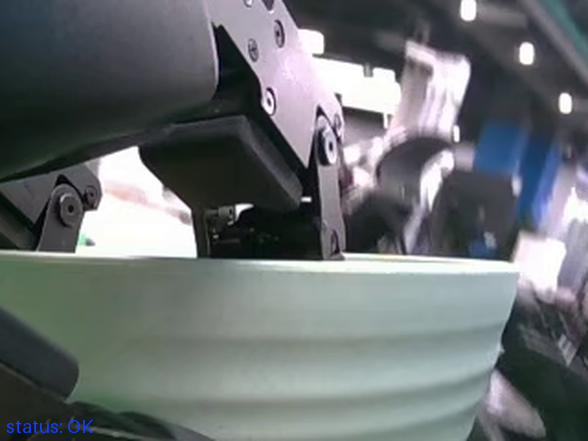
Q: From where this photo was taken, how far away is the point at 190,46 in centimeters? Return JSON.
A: {"value_cm": 9.6}
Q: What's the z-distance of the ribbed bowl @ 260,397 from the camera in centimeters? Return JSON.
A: {"value_cm": 14.3}
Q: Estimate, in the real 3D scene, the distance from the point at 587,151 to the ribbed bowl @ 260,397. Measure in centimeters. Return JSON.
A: {"value_cm": 678.2}
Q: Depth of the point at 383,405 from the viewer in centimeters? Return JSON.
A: {"value_cm": 15.9}
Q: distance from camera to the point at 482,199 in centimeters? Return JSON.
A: {"value_cm": 375.5}
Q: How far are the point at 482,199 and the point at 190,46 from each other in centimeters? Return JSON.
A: {"value_cm": 378.1}
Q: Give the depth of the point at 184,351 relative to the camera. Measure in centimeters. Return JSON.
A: {"value_cm": 13.7}
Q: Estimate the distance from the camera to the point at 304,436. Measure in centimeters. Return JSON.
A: {"value_cm": 15.0}
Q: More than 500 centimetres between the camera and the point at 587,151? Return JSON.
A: {"value": true}
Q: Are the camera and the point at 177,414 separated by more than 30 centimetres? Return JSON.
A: {"value": false}
